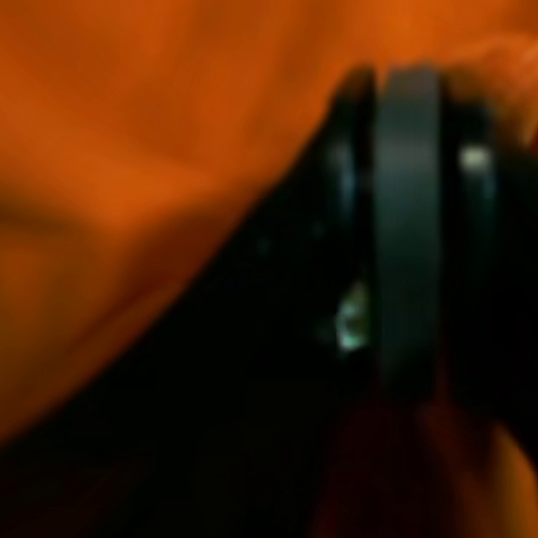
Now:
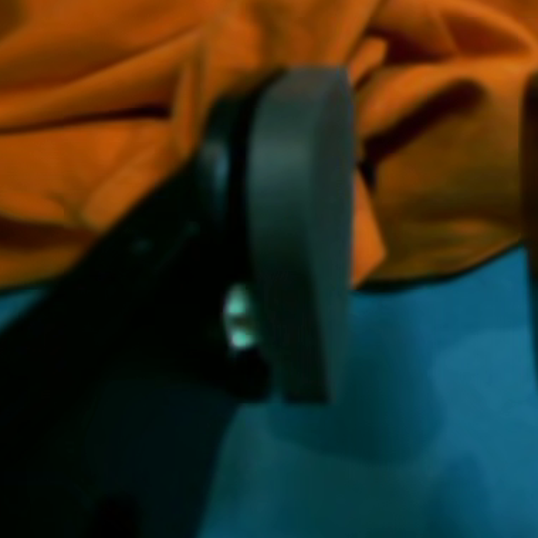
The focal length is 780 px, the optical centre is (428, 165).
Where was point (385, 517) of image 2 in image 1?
out of view
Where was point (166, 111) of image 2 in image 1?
hidden
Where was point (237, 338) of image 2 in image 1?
on the gripper
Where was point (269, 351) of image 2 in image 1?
on the gripper
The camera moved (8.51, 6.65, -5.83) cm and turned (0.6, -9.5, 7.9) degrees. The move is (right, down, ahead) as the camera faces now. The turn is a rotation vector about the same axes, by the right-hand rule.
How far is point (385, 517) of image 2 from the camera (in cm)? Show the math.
In image 1: out of view, so can't triangulate
Depth ≈ 19.5 cm
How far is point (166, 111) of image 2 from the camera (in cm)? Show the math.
In image 1: hidden, so can't triangulate
Depth ≈ 22.5 cm
